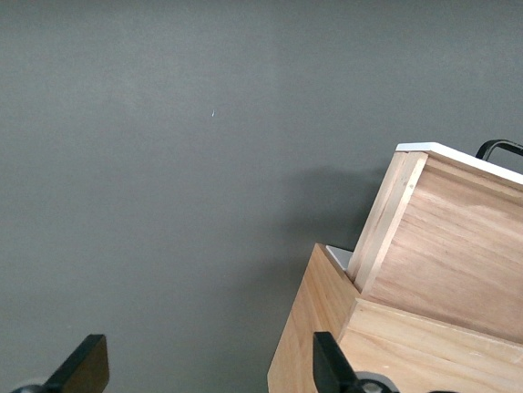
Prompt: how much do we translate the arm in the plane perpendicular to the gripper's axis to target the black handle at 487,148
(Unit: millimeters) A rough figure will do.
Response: 289 mm to the right and 124 mm up.

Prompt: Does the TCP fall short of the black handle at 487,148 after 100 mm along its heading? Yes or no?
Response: Yes.

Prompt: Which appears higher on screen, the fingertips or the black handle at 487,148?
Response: The black handle at 487,148.

